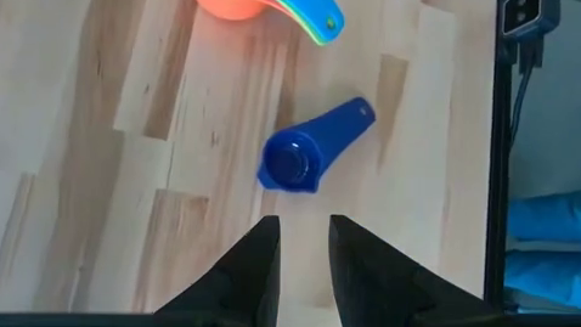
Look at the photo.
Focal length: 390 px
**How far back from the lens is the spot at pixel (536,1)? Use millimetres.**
Approx. 397 mm.

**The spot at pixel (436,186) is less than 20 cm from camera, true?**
No.

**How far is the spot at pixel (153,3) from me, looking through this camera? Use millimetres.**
Approx. 342 mm.

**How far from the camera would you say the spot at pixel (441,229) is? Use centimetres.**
Approx. 38 cm.

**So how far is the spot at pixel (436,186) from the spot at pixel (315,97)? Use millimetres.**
Approx. 147 mm.

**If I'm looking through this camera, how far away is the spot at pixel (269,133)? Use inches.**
Approx. 14 in.

